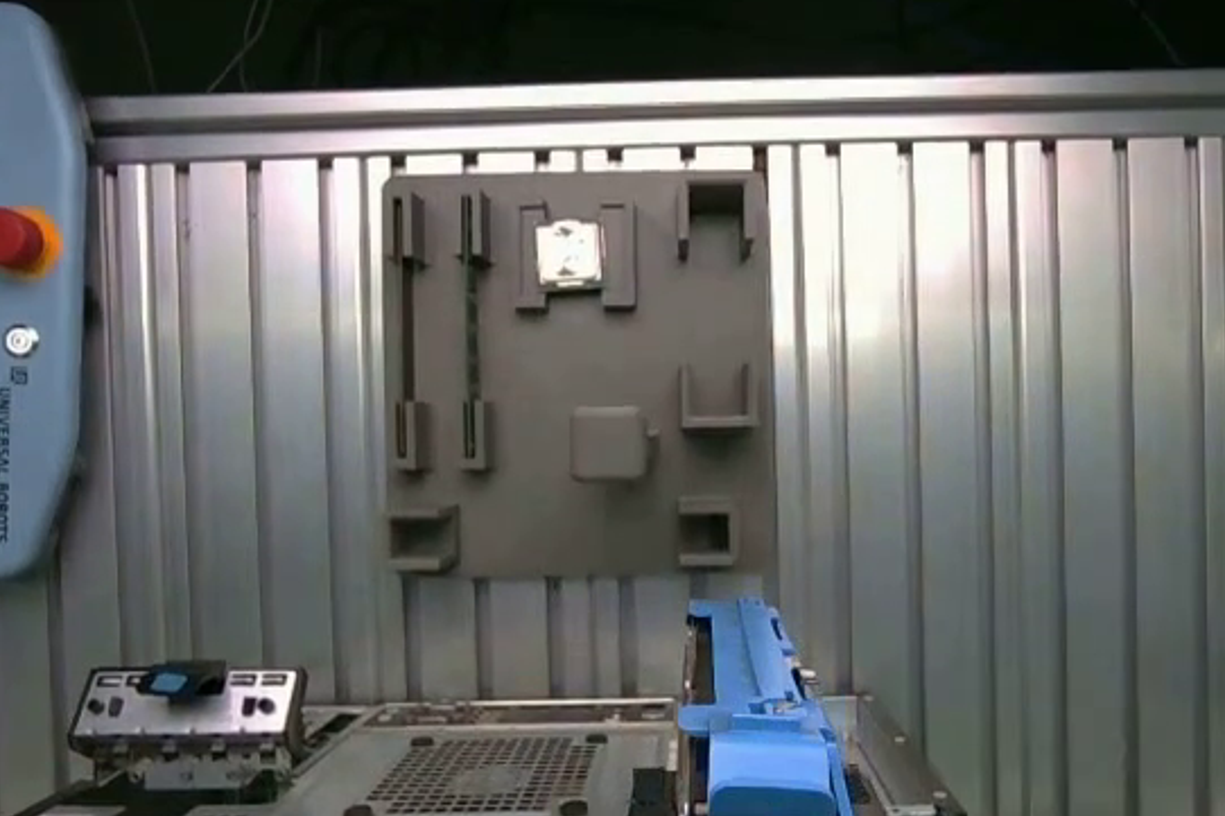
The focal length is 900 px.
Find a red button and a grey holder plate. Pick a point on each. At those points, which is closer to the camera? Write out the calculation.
Red button: pixel (7, 238), depth ≈ 43.6 cm
Grey holder plate: pixel (575, 376), depth ≈ 48.3 cm
Depths: 43.6 < 48.3
Closer: red button
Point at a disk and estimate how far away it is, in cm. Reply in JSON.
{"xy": [756, 738], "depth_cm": 13.4}
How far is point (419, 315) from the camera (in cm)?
48.1
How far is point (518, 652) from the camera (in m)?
0.492
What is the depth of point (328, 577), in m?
0.491
